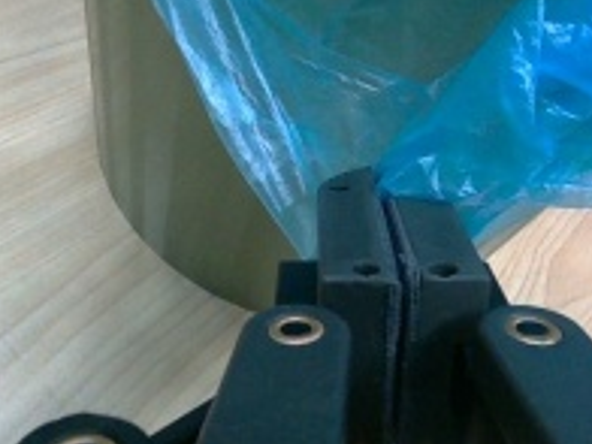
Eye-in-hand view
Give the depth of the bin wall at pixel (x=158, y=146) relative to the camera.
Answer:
18.4 cm
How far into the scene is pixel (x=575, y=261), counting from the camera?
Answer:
27.3 cm
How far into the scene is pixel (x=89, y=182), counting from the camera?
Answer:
23.4 cm
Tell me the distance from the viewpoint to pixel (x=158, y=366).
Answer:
20.3 cm
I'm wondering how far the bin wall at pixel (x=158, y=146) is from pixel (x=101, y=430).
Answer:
12.9 cm
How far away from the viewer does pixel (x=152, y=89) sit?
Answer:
16.9 cm
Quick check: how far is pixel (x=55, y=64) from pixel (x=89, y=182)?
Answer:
6.0 cm
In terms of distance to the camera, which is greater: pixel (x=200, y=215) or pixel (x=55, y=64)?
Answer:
pixel (x=55, y=64)
